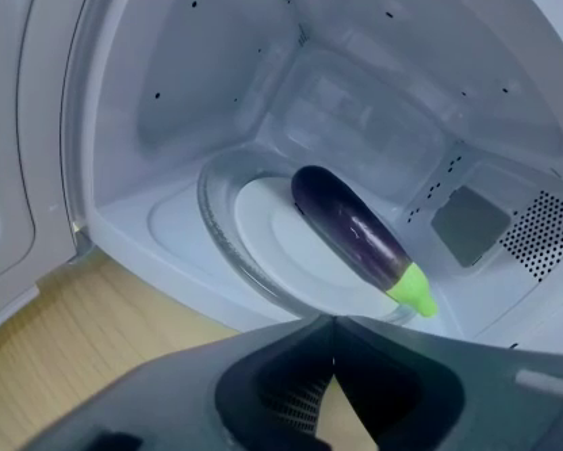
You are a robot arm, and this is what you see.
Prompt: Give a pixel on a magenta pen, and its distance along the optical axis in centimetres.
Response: No magenta pen visible

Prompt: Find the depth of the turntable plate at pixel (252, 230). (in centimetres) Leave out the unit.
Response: 14.0

